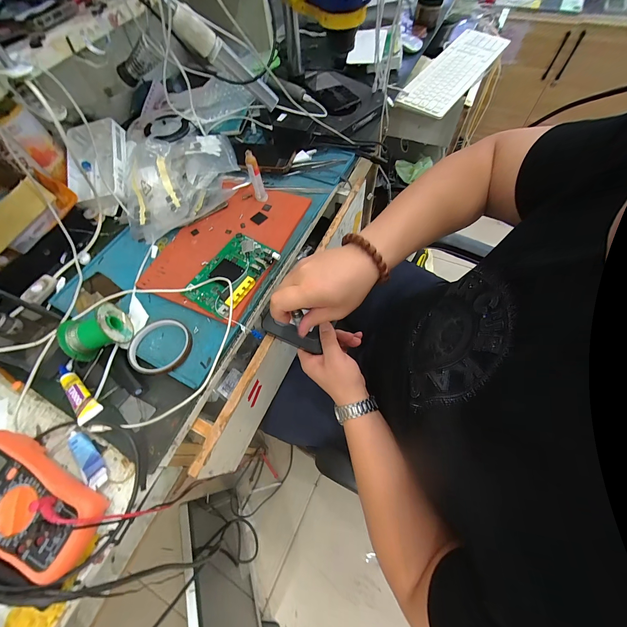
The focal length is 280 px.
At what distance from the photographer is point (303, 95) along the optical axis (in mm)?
666

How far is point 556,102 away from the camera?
1.286 m

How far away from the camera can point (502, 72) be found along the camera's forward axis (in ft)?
3.662

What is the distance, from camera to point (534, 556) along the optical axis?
0.286 metres

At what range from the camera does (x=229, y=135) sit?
639 mm

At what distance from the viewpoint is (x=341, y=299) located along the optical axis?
1.065 ft

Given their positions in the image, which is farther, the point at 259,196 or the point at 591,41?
the point at 591,41

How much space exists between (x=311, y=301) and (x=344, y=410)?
7.20 inches

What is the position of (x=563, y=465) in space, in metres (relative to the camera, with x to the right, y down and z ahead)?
(0.287, 0.175, 0.321)

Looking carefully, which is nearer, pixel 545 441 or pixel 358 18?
pixel 545 441

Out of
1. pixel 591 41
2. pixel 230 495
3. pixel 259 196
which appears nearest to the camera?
pixel 259 196

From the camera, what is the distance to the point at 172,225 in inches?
19.51

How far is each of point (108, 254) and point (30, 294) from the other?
0.436ft

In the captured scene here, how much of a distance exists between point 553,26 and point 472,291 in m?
1.511

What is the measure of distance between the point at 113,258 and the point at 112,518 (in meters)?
0.415

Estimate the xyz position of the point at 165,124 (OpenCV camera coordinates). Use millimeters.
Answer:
(-335, -428, 631)

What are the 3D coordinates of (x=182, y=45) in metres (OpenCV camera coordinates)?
(-0.223, -0.457, 0.477)

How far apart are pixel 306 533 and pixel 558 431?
89.9cm

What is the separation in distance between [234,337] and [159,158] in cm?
35.6

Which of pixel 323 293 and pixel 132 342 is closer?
pixel 323 293

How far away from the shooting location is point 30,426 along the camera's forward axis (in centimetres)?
39.3

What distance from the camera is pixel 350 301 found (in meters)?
0.333

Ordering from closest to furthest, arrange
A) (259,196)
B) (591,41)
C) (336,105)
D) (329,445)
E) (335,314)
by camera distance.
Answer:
1. (335,314)
2. (329,445)
3. (259,196)
4. (336,105)
5. (591,41)
